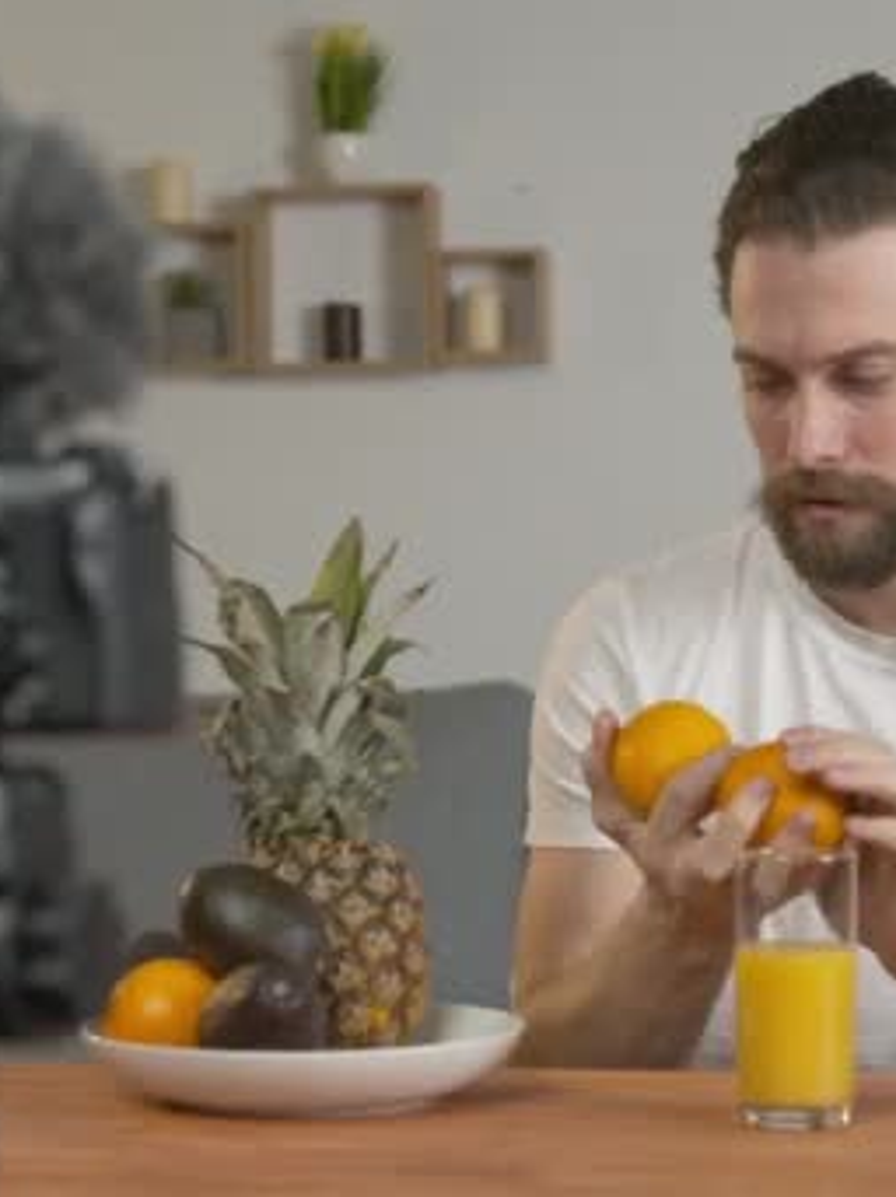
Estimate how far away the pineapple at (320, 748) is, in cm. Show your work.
Endpoints: (353, 517), (406, 1042)
Actual span ~ 33.3 cm
Span in the image = sqrt((406 - 353)**2 + (1042 - 517)**2) = 528 px
Focal length ~ 2530 px
Depth = focal length * actual span / span in the image = 2530 * 33.3 / 528 = 159.6 cm
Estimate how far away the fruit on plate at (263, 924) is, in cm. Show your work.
Endpoints: (178, 926), (326, 926)
Actual span ~ 8.3 cm
Span in the image = 326 - 178 = 148 px
Depth = focal length * actual span / span in the image = 2530 * 8.3 / 148 = 141.9 cm
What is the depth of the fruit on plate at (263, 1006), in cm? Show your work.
Endpoints: (201, 1011), (328, 1011)
Actual span ~ 7.0 cm
Span in the image = 328 - 201 = 127 px
Depth = focal length * actual span / span in the image = 2530 * 7.0 / 127 = 139.4 cm
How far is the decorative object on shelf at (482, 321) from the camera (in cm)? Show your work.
Endpoints: (483, 277), (485, 355)
Actual span ~ 13.1 cm
Span in the image = sqrt((485 - 483)**2 + (355 - 277)**2) = 78 px
Depth = focal length * actual span / span in the image = 2530 * 13.1 / 78 = 424.9 cm
